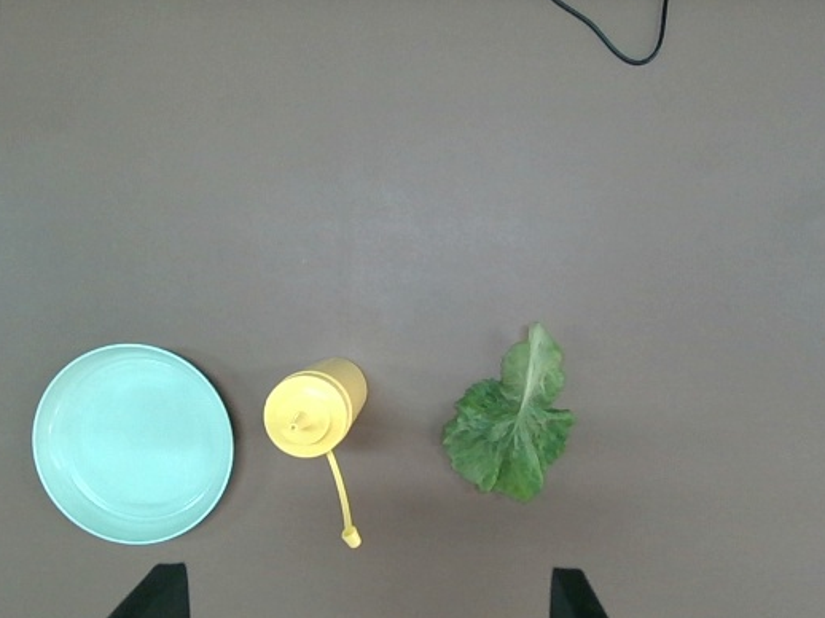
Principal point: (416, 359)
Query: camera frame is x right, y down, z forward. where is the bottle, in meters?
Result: (-0.073, 0.036, 0.444)
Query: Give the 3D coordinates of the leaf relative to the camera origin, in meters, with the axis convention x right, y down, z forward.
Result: (0.092, 0.064, 0.593)
